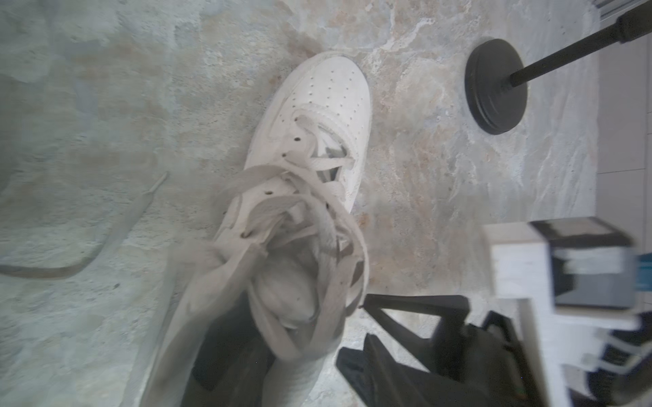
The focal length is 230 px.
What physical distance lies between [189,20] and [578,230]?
265 millimetres

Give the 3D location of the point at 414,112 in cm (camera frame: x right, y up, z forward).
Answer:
(11.0, 10.6, 25.4)

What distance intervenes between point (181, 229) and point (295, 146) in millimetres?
102

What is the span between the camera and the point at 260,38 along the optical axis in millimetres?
188

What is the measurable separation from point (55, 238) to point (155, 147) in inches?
3.12

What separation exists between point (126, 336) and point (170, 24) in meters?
0.209

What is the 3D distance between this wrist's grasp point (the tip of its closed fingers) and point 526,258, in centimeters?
10.4

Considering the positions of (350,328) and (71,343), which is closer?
(71,343)

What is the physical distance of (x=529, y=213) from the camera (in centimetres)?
34.8

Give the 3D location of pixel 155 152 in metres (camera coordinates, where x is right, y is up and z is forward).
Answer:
(-0.115, 0.041, 0.163)

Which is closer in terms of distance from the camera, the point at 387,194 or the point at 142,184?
the point at 142,184

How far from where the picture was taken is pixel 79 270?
0.483ft

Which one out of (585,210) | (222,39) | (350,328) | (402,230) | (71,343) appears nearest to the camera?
(71,343)

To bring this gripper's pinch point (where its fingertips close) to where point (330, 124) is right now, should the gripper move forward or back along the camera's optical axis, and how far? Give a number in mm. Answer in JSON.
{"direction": "forward", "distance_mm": 71}

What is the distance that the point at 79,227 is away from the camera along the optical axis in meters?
0.147

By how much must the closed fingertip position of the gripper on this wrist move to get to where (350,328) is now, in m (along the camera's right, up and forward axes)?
(0.034, -0.056, 0.131)

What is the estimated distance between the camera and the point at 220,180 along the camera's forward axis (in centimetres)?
17.9

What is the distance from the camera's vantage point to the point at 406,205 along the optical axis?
0.252 m

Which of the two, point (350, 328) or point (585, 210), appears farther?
point (585, 210)

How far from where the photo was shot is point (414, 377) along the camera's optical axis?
11.7 cm

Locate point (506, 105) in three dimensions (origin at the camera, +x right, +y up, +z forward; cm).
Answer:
(25.2, 13.4, 30.0)

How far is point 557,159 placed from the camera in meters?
0.379

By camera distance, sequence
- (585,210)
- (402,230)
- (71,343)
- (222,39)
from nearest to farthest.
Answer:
(71,343) < (222,39) < (402,230) < (585,210)

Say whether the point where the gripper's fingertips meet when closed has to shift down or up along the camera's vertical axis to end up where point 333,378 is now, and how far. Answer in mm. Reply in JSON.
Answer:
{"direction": "down", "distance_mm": 98}

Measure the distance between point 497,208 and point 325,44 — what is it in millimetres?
301

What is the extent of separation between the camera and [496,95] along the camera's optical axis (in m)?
0.292

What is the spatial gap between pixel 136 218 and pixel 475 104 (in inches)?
14.68
